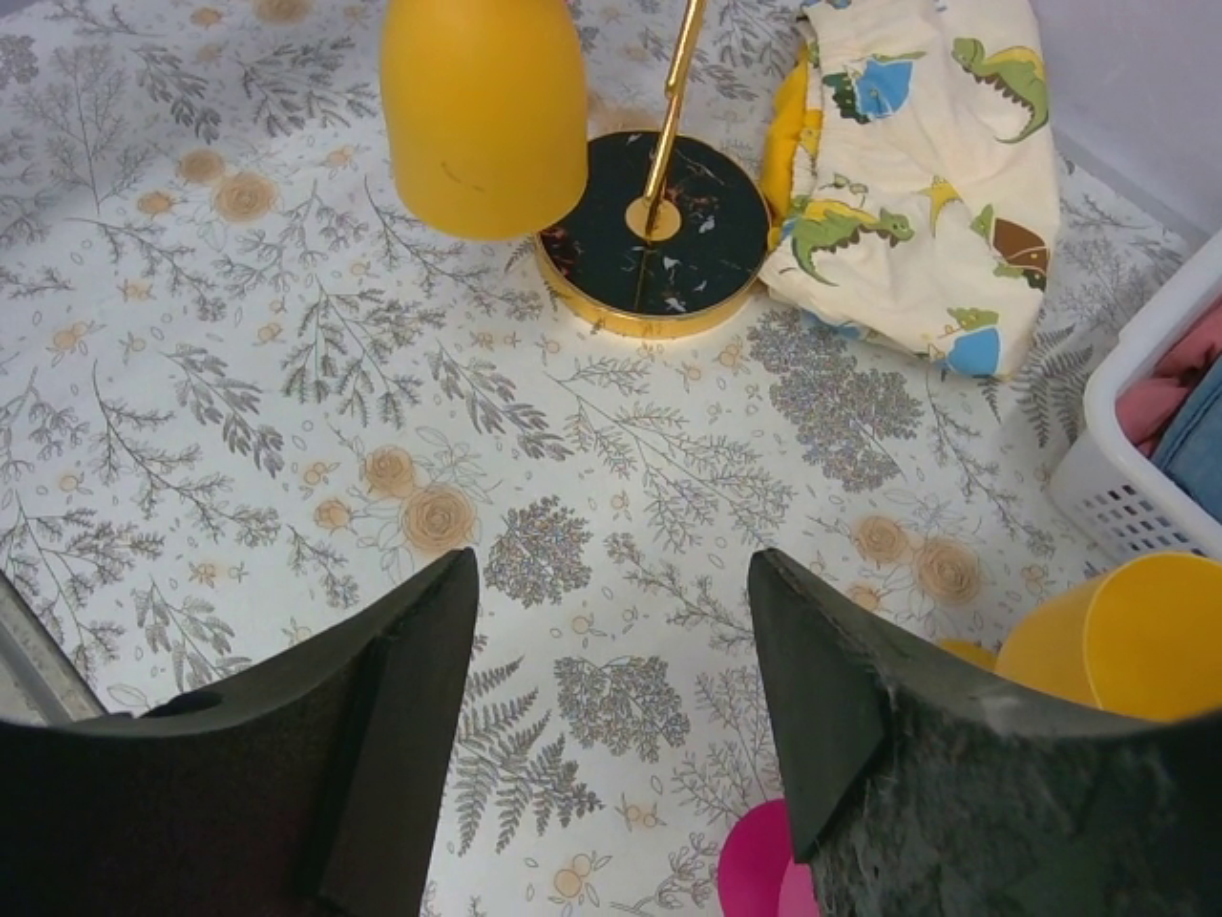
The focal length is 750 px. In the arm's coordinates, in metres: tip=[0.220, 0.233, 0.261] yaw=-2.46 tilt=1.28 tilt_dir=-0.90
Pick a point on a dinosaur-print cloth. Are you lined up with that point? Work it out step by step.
Dinosaur-print cloth: at (913, 239)
Going straight down, the gripper lands at: (587, 698)
Gap right in the picture ≈ 0.191 m
Gap up in the picture ≈ 0.264 m
Picture right, in the arm's axes = (cos(yaw), sin(yaw)) = (cos(-2.46), sin(-2.46)) = (-0.777, -0.630)
Picture up, in the arm's axes = (-sin(yaw), cos(yaw)) = (0.630, -0.777)
Move = gap right × picture right + gap up × picture up = 0.191 × (-0.777, -0.630) + 0.264 × (0.630, -0.777) = (0.018, -0.325) m
Goal = tip + move = (0.220, 0.233) + (0.018, -0.325) = (0.238, -0.092) m
Distance to move = √(0.018² + (-0.325)²) = 0.325 m
Lined up (within 0.02 m)? 0.325 ≥ 0.02, so no
